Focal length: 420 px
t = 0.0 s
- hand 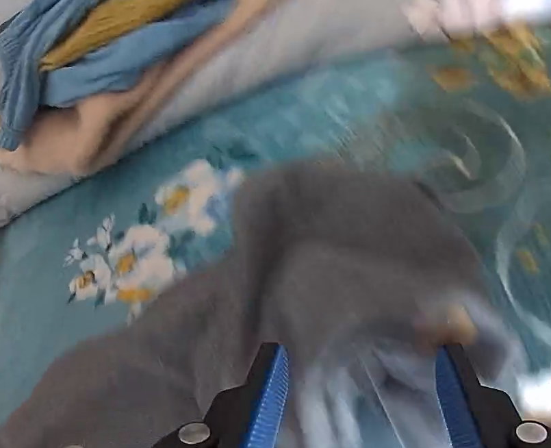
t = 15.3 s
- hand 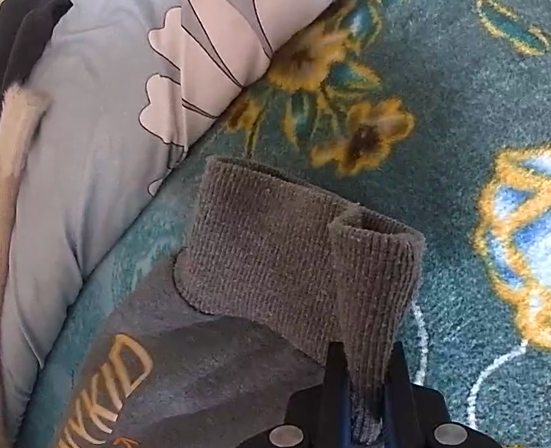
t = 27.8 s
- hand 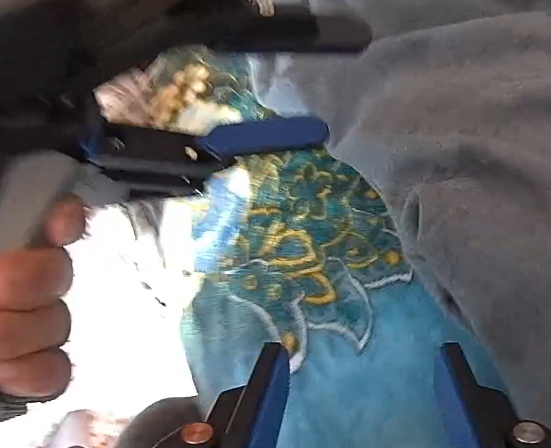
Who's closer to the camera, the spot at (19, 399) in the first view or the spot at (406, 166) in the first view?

Of the spot at (19, 399) in the first view and the spot at (406, 166) in the first view, the one in front from the camera's view is the spot at (406, 166) in the first view.

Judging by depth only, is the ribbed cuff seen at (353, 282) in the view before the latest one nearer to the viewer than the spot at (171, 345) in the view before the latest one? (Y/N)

Y

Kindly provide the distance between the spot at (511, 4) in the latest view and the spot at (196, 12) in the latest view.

Straight-line distance, the spot at (511, 4) in the latest view to the spot at (196, 12) in the latest view: 7.2 inches.

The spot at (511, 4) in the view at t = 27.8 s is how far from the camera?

The spot at (511, 4) in the view at t = 27.8 s is at a depth of 7.3 inches.

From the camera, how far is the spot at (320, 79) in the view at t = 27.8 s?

In camera coordinates, the spot at (320, 79) in the view at t = 27.8 s has a depth of 9.7 inches.

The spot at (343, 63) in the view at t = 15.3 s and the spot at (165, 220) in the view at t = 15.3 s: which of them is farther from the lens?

When the spot at (343, 63) in the view at t = 15.3 s and the spot at (165, 220) in the view at t = 15.3 s are compared by camera distance, the farther is the spot at (165, 220) in the view at t = 15.3 s.

